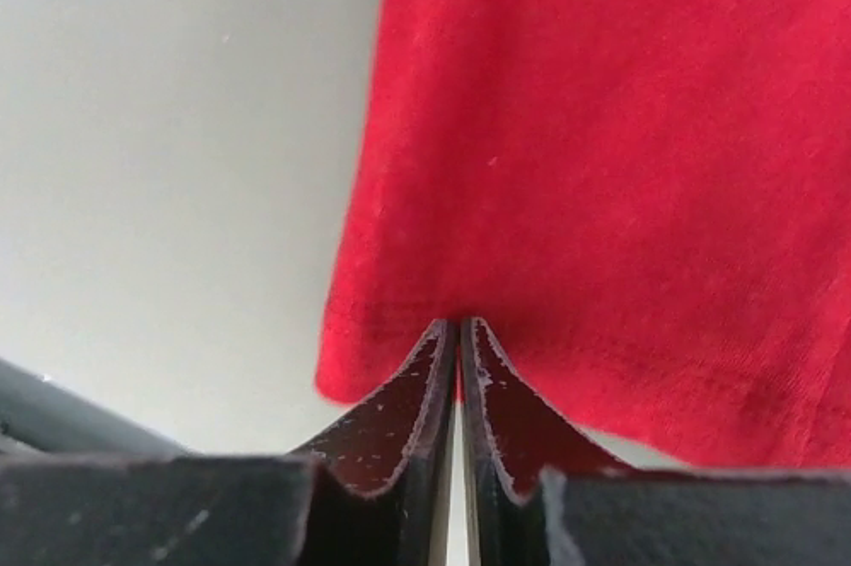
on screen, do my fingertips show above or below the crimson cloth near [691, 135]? Below
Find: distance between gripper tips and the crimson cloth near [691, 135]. Approx. 0.065 m
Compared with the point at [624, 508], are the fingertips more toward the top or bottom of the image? Top
